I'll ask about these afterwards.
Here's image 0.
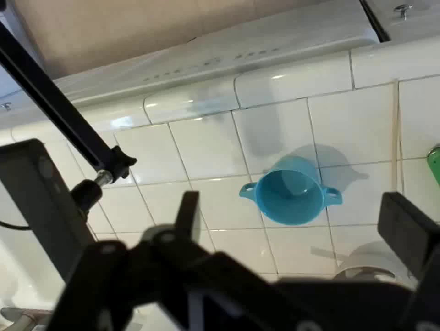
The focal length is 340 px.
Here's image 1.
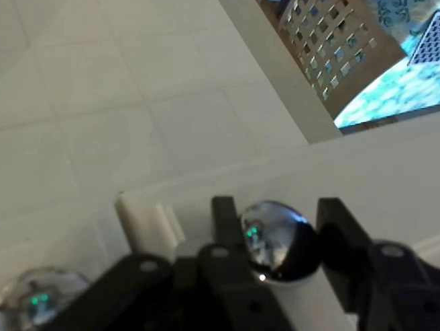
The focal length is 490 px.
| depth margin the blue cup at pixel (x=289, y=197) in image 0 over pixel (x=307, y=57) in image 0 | 92 mm. |
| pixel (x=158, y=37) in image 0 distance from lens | 1076 mm. |
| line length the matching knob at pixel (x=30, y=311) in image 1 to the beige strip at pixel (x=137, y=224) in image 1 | 51 mm. |
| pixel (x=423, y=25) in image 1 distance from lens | 1575 mm. |
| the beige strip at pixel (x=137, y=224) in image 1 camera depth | 169 mm. |
